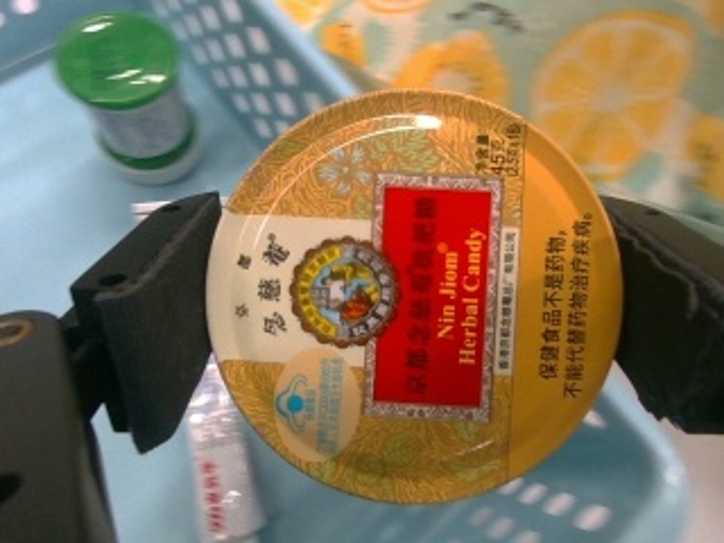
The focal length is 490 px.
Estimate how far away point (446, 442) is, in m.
0.072
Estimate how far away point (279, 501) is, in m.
0.177
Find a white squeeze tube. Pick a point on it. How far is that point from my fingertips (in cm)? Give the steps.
Where the fingertips would meet: pixel (392, 250), depth ≈ 10.8 cm
White squeeze tube: pixel (229, 514), depth ≈ 15.6 cm
Ahead = object depth − fingertip depth = 15.6 − 10.8 = 4.8 cm
Right of the fingertips ≈ -5.0 cm
Down from the fingertips ≈ 8.2 cm
Total distance = √(ahead² + right² + down²) = √(4.8² + (-5.0)² + 8.2²) = 10.7 cm
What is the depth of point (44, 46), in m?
0.219
